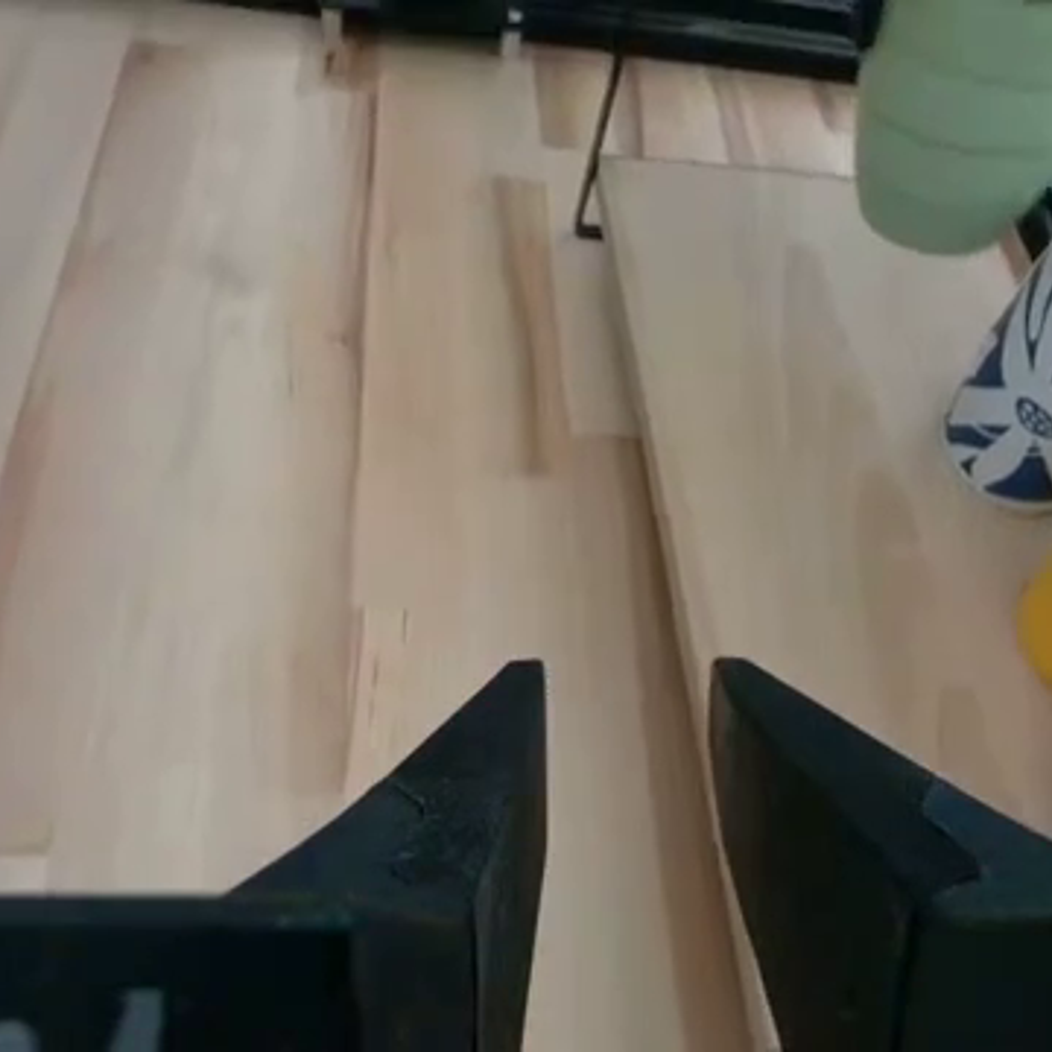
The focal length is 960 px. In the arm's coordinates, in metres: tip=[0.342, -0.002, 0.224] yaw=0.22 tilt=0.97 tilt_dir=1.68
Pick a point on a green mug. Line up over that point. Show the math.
Green mug: at (989, 109)
Spot straight below the gripper: (458, 1010)
Offset right in the picture ≈ 0.144 m
Offset up in the picture ≈ 0.245 m
Picture right, in the arm's axes = (cos(yaw), sin(yaw)) = (cos(0.22), sin(0.22)) = (0.976, 0.218)
Picture up, in the arm's axes = (-sin(yaw), cos(yaw)) = (-0.218, 0.976)
Move = offset right × picture right + offset up × picture up = 0.144 × (0.976, 0.218) + 0.245 × (-0.218, 0.976) = (0.087, 0.271) m
New position = tip + move = (0.342, -0.002) + (0.087, 0.271) = (0.429, 0.269) m
Length of the move = √(0.087² + 0.271²) = 0.285 m
Already lined up (within 0.02 m)? 0.285 ≥ 0.02, so no
